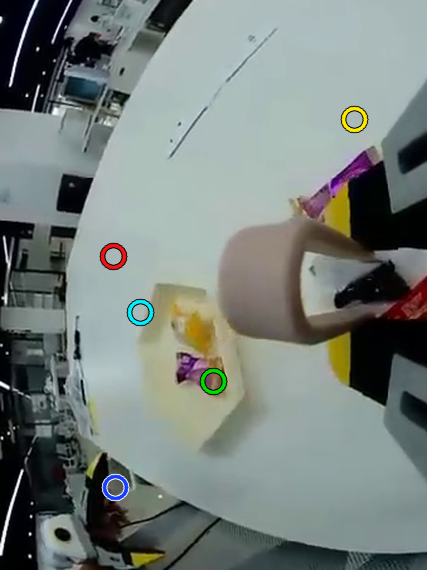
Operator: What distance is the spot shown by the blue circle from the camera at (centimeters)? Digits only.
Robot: 109.4
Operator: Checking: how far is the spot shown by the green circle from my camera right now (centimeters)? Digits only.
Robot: 27.1
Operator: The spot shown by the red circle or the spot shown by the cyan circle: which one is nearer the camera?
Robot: spot shown by the cyan circle
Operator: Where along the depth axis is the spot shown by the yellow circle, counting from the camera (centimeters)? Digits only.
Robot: 16.5
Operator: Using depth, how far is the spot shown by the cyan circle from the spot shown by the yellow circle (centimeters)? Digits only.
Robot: 45.3
